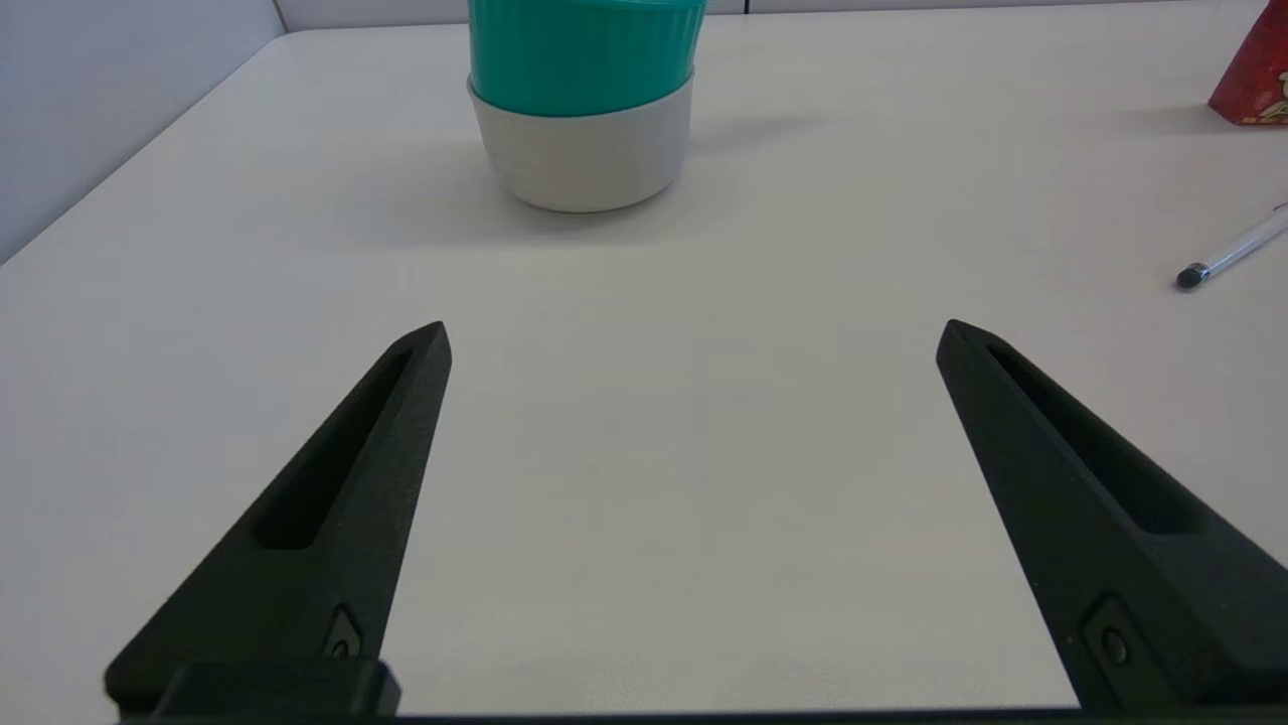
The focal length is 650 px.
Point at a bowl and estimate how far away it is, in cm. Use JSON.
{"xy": [581, 155], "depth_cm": 31.2}
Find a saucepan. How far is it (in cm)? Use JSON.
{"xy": [583, 54], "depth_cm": 27.7}
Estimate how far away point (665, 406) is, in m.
0.25
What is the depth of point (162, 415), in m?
0.25
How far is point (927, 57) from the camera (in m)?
0.47
